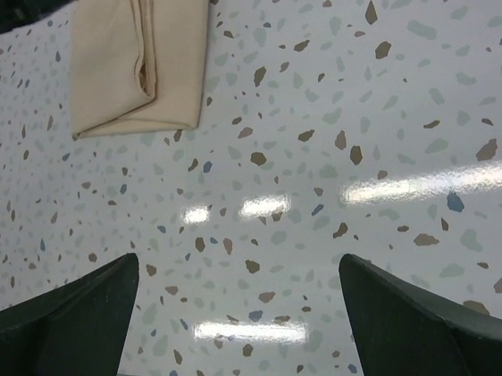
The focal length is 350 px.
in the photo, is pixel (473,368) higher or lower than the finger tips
lower
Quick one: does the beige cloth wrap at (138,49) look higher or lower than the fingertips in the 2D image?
higher
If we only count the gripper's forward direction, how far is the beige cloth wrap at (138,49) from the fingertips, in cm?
~39.4 cm
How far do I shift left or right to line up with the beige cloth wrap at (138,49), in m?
0.138 m left
